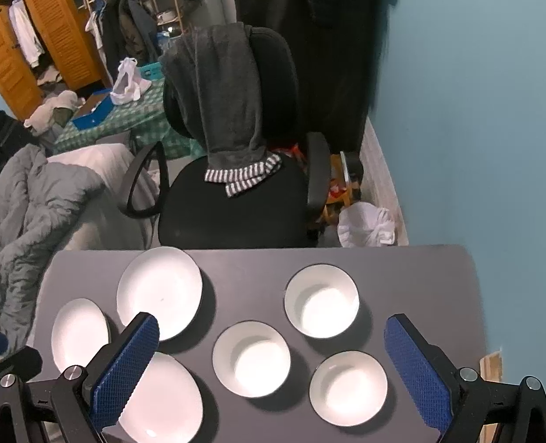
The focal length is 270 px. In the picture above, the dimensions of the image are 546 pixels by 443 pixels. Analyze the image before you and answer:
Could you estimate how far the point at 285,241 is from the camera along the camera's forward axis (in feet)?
2.44

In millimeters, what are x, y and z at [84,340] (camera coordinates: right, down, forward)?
(-375, 228, 403)

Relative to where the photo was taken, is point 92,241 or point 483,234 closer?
point 483,234

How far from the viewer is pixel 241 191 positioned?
842 mm

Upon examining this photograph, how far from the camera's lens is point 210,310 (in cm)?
43.3

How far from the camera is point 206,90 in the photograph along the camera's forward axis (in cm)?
74.2

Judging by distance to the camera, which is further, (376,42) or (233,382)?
(376,42)

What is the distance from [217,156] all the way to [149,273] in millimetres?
545

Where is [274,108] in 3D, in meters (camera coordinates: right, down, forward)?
(0.006, -0.342, 0.771)

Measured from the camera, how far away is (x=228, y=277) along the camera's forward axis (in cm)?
46.2

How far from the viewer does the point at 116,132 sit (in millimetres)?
1425

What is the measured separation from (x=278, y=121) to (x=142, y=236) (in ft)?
3.06

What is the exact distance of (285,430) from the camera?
1.037 feet

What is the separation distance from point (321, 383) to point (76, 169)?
1.23 m

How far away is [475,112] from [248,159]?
679 mm

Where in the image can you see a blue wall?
[503,132]

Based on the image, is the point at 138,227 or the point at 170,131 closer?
the point at 138,227

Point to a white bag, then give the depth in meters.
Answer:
[367, 224], 0.856 meters

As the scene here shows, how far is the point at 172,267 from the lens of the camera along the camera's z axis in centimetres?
46.0
